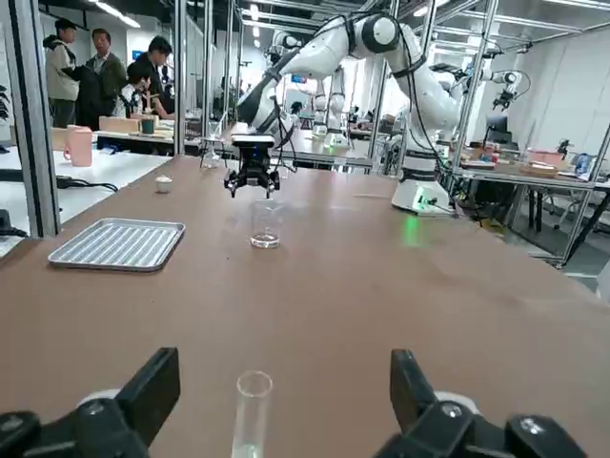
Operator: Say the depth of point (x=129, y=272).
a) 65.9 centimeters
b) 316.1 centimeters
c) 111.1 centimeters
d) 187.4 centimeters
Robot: a
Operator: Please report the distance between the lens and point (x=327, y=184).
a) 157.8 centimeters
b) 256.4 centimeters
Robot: a
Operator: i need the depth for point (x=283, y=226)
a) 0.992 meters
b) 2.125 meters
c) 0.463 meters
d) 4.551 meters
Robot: a
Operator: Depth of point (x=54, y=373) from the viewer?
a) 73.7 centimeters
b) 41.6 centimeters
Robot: b
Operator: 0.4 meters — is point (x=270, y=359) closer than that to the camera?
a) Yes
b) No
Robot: b
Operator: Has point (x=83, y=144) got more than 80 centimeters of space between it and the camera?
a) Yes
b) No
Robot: a
